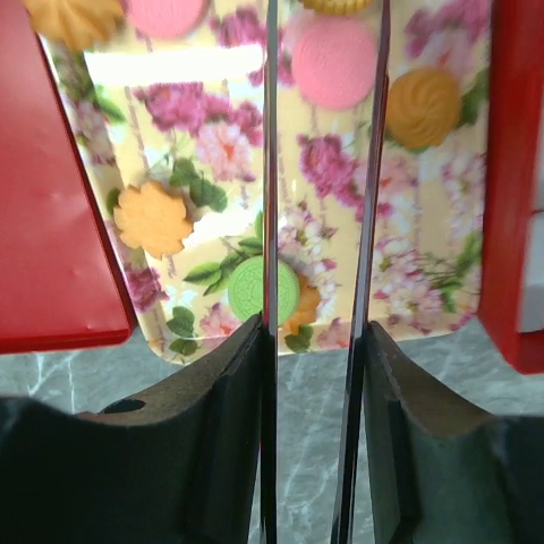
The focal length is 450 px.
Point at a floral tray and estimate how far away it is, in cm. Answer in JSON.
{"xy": [190, 136], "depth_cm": 24.1}
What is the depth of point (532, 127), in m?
0.200
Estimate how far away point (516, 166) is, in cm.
21.7
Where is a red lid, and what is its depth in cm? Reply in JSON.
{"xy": [49, 288], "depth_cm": 27.9}
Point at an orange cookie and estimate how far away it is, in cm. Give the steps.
Location: (150, 215)
Edges: (141, 187), (164, 255)
Size in the image = sqrt((164 - 141)^2 + (255 - 187)^2) = 72 px
Actual size ≈ 4.0 cm
Distance from the camera = focal length * actual size / size in the image = 450 * 4.0 / 72 = 25.0 cm
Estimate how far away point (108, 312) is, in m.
0.287
